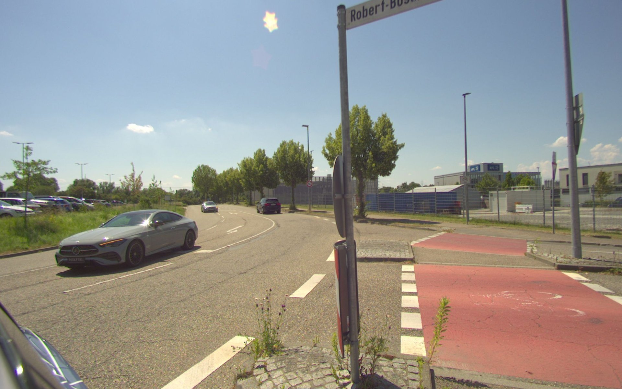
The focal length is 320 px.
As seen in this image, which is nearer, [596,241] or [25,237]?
[596,241]

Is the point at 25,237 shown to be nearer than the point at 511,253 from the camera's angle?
No

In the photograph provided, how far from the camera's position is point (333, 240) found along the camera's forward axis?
1212 cm

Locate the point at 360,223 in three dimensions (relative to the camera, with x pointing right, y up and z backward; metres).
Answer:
(3.32, -1.81, -19.84)

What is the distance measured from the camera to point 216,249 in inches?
438

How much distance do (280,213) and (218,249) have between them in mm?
21780

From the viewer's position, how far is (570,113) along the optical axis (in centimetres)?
654

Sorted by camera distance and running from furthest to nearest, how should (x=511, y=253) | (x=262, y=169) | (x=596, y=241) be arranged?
(x=262, y=169)
(x=596, y=241)
(x=511, y=253)

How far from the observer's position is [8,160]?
49.1 ft

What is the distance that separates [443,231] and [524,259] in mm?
7764

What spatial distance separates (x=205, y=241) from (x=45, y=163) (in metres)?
9.08

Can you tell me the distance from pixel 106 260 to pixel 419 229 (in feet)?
42.5

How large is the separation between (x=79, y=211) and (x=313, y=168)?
70.2ft

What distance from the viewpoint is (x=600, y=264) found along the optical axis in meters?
5.90

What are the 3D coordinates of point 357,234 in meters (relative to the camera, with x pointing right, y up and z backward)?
(2.25, -1.75, -14.16)

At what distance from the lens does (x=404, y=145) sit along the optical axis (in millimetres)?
21257

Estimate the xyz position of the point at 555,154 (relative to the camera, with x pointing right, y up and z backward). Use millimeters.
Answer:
(10302, 1551, -13371)

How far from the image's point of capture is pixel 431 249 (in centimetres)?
901

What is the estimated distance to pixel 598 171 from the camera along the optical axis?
219 feet

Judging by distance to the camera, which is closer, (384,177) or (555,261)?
(555,261)

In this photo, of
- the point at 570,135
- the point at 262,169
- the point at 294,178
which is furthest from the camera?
the point at 262,169

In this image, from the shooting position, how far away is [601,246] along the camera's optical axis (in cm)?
1053

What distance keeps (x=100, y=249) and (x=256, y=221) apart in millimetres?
18269
